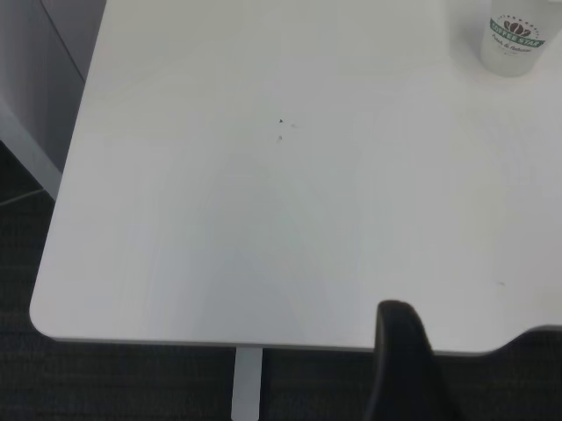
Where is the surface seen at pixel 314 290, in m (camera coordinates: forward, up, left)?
(0.477, -0.066, -0.025)

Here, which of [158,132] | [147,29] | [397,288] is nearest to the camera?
[397,288]

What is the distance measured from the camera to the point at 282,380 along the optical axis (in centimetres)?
137.9

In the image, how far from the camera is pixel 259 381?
135.5 cm

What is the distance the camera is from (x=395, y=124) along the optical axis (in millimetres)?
555

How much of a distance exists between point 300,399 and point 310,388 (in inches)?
1.39

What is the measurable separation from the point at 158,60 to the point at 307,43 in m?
0.17

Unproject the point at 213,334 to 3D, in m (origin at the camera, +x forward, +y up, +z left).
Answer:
(0.463, -0.101, 0.063)

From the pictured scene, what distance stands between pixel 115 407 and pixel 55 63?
3.105ft

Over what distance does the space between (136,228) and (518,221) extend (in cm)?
35.6

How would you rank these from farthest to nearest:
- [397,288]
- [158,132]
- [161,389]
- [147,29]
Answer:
[161,389]
[147,29]
[158,132]
[397,288]

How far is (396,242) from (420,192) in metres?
0.06

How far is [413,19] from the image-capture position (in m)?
0.62

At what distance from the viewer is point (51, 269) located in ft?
1.61

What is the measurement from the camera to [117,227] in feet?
1.67

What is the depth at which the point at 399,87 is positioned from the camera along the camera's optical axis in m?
0.58

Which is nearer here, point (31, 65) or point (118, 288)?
point (118, 288)

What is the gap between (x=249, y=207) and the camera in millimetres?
516

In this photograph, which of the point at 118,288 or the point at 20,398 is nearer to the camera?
the point at 118,288

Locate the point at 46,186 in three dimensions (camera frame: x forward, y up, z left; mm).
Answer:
(673, 38, 299)

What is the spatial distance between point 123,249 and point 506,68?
0.43 meters

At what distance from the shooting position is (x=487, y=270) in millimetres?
482

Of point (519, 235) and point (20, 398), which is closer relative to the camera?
point (519, 235)
